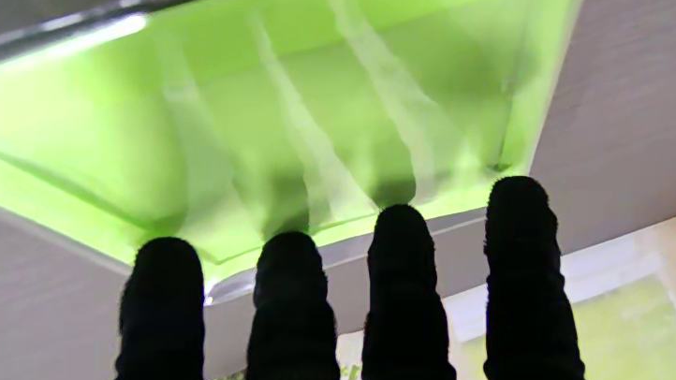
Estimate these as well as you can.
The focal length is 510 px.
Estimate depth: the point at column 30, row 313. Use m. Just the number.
0.211
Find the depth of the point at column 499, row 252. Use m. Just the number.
0.112
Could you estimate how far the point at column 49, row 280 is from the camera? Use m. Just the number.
0.189
